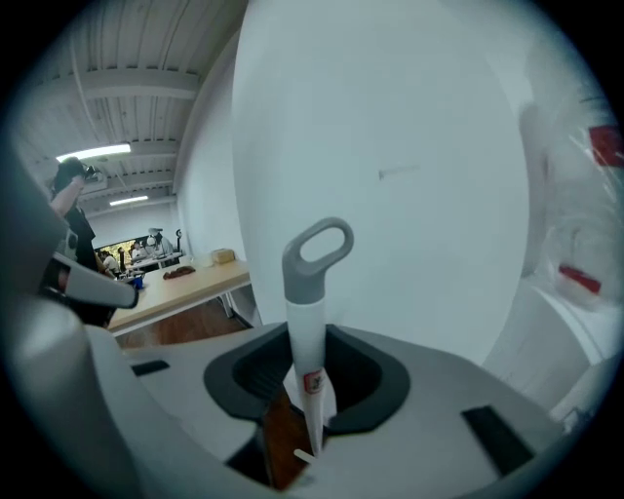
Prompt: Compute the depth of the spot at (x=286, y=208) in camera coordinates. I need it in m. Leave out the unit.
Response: 0.257

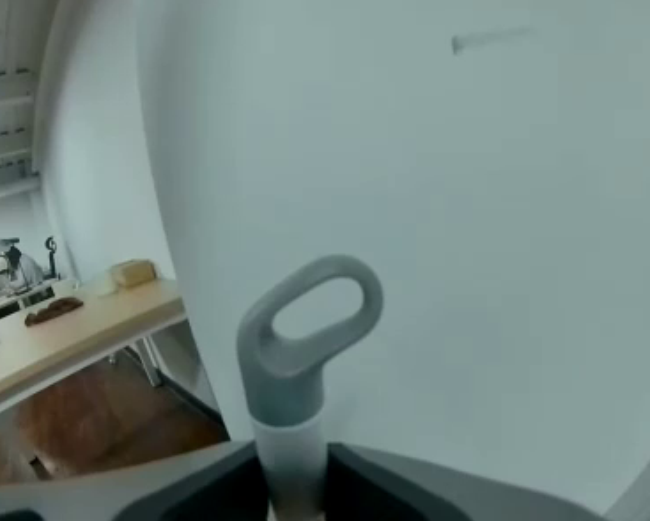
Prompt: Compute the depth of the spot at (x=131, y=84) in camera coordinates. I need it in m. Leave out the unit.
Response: 0.772

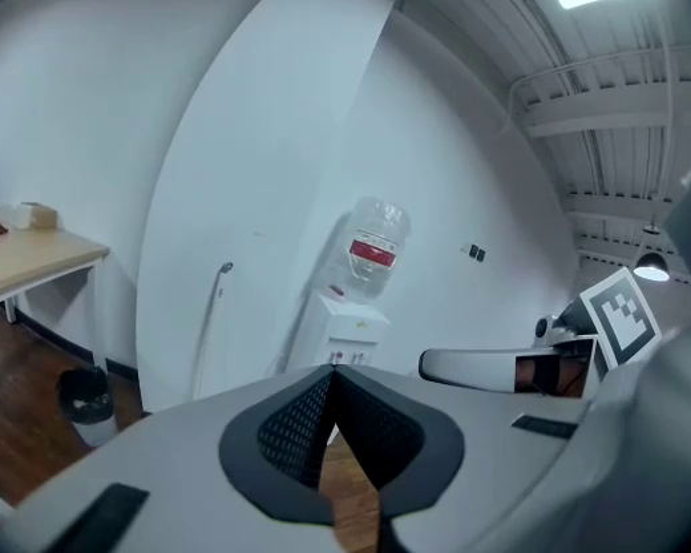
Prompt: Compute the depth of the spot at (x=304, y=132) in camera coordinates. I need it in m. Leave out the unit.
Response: 0.577

